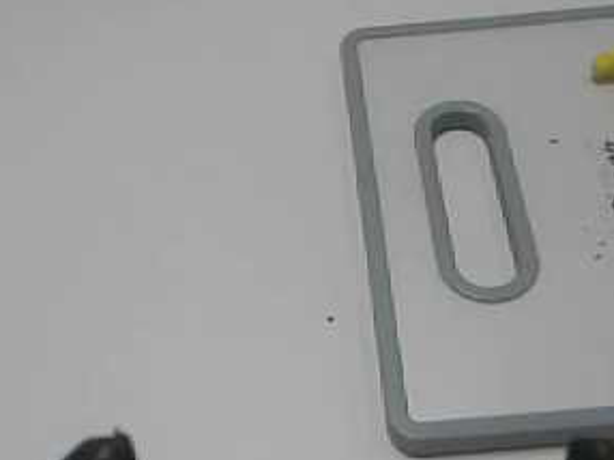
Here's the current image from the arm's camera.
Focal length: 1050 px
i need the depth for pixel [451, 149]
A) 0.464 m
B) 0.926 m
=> A) 0.464 m
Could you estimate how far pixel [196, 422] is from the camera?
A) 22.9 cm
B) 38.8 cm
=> B) 38.8 cm
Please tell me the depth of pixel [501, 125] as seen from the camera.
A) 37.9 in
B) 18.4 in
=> B) 18.4 in
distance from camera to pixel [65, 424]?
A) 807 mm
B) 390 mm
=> B) 390 mm
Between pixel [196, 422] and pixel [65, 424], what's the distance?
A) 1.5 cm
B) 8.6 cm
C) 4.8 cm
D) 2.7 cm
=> C) 4.8 cm
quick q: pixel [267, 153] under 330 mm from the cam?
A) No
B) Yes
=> A) No
